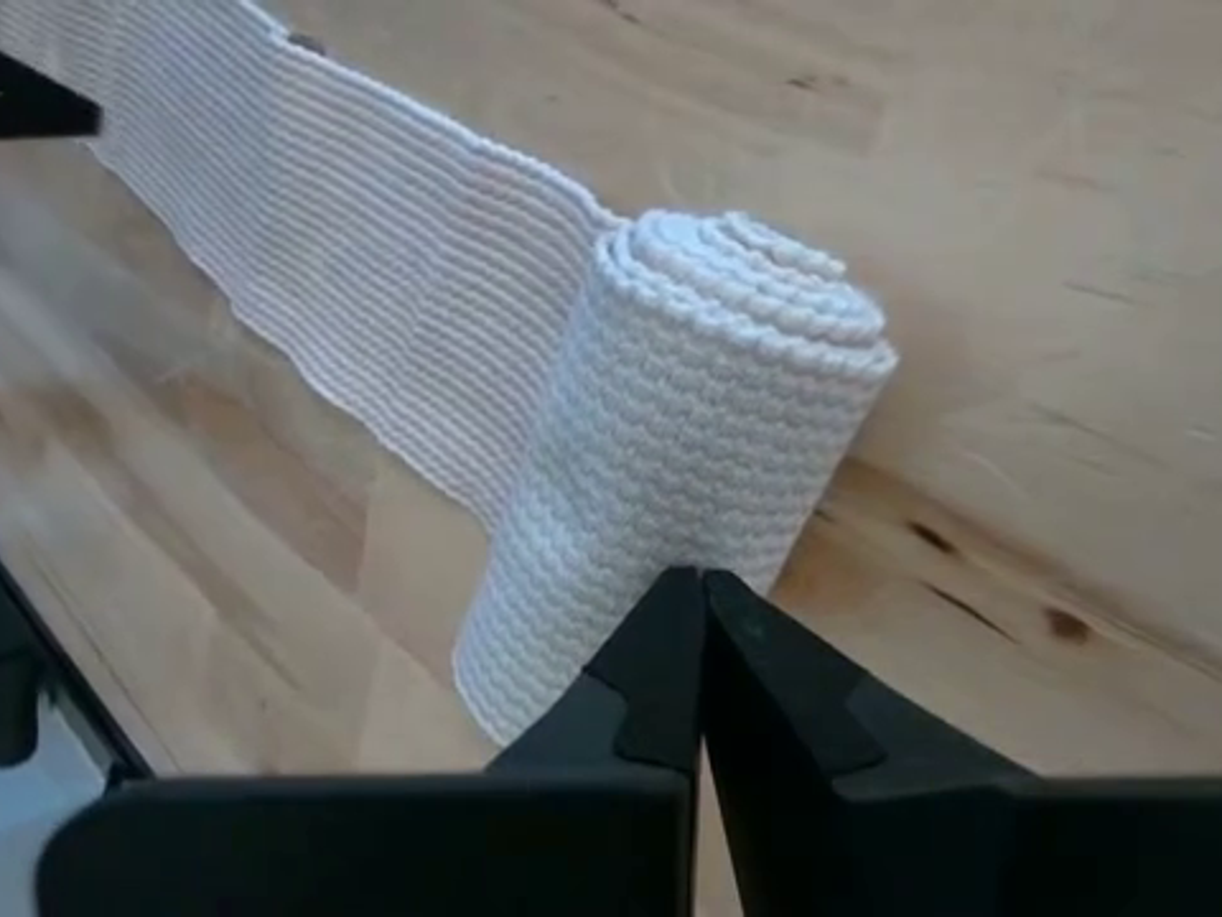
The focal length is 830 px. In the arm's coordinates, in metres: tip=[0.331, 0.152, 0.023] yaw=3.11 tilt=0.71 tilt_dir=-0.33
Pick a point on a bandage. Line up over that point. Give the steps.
Bandage: at (673, 434)
Spot straight below the gripper: (817, 549)
Error right in the image ~ -0.005 m
Error up in the image ~ 0.022 m
Image right, in the arm's axes = (cos(yaw), sin(yaw)) = (cos(3.11), sin(3.11)) = (-1.000, 0.032)
Image up, in the arm's axes = (-sin(yaw), cos(yaw)) = (-0.032, -1.000)
Move = error right * image right + error up * image up = -0.005 * (-1.000, 0.032) + 0.022 * (-0.032, -1.000) = (0.004, -0.022) m
Target = tip + move = (0.331, 0.152) + (0.004, -0.022) = (0.335, 0.130) m
Distance to move = sqrt(0.004**2 + (-0.022)**2) = 0.022 m
Already lined up (within 0.02 m)? 0.022 >= 0.02, so no
